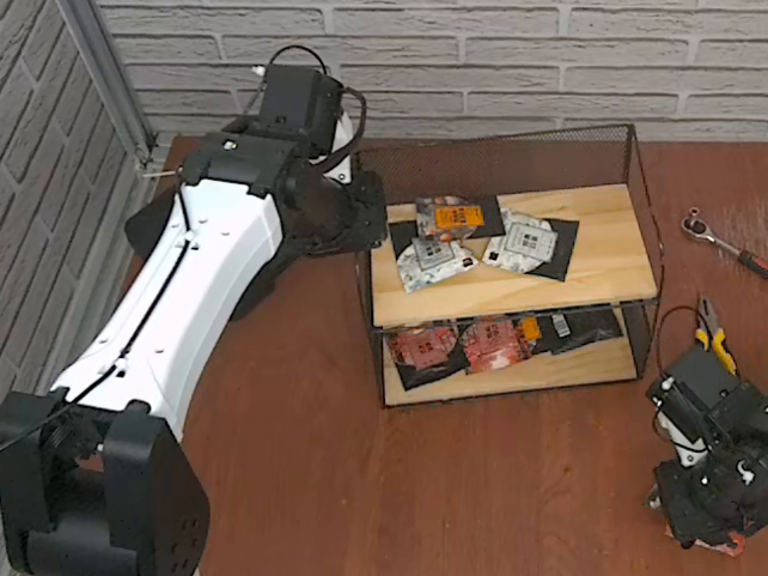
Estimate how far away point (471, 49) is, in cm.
115.6
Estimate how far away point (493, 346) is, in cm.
99.1
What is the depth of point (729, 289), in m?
1.079
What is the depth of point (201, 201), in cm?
57.4
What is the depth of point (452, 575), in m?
0.860
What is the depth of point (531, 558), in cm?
86.8
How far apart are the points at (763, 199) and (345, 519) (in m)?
0.675
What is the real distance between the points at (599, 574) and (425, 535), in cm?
18.0
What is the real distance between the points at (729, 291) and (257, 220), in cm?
67.3
